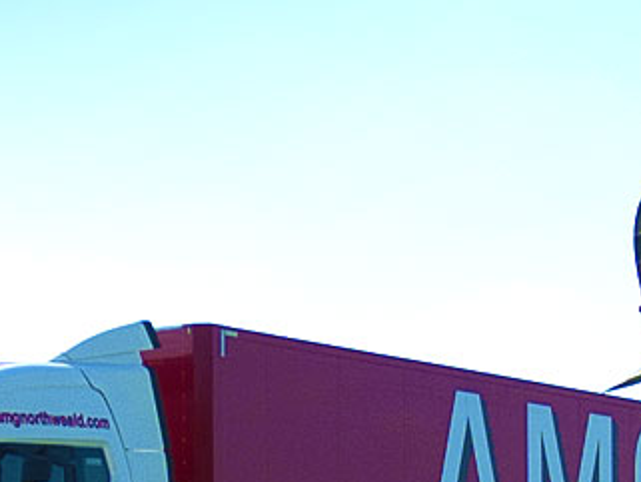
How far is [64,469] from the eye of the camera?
18489 mm

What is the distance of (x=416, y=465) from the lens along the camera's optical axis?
865 inches

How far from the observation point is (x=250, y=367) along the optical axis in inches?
795

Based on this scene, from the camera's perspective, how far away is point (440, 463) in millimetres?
22312

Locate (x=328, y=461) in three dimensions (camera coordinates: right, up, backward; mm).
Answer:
(75, -1999, -20894)

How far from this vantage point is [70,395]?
18.7m

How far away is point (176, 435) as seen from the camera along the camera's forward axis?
19.9m

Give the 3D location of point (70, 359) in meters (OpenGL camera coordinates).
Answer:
(-2.06, -0.98, -19.13)

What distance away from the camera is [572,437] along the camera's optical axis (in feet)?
80.9

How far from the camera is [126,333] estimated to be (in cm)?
1973

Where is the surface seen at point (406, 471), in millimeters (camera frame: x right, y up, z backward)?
(817, -2184, -21831)

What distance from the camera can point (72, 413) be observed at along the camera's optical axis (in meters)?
18.6
